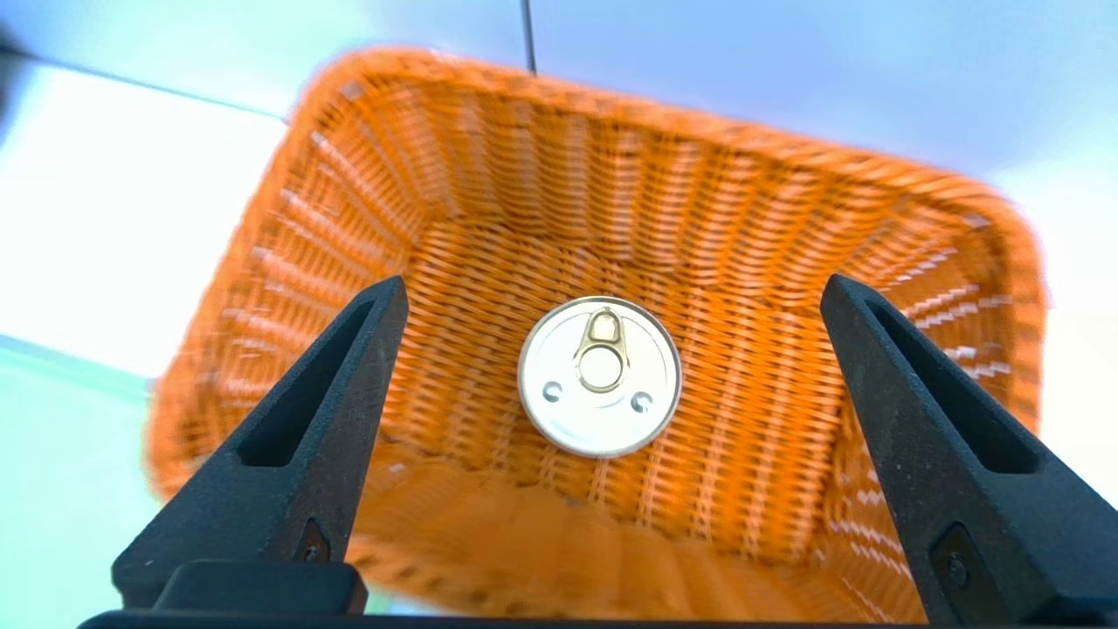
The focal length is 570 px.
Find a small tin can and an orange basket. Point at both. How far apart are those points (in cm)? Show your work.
Small tin can: at (599, 376), depth: about 24.0 cm
Orange basket: at (514, 186), depth: about 28.3 cm
Offset across the image: about 9.9 cm
Depth offset = 28.3 - 24.0 = 4.3 cm
Distance = sqrt(offset across the image^2 + depth offset^2) = sqrt(9.9^2 + 4.3^2) = 10.8 cm
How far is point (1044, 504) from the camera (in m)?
0.068
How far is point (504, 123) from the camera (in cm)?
25.2
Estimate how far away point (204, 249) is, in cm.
31.6
